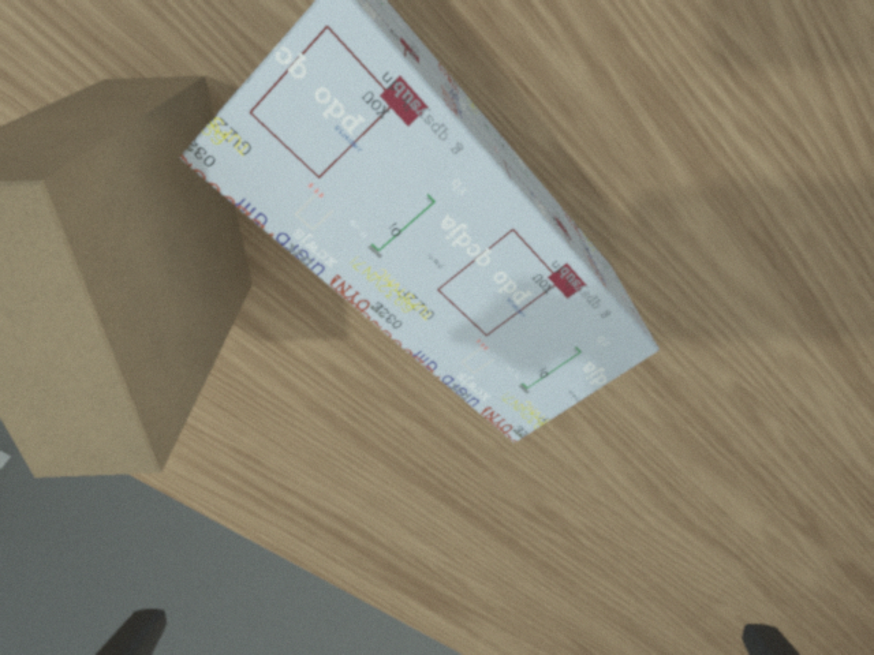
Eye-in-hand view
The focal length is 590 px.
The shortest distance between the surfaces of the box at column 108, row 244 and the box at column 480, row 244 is 10mm.
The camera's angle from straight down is 33°.
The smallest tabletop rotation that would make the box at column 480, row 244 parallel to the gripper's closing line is 48°.
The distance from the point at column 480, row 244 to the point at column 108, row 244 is 113mm.
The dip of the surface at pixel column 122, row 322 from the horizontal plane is 90°.
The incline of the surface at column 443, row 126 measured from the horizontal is 0°.
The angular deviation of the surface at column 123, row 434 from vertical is 90°.
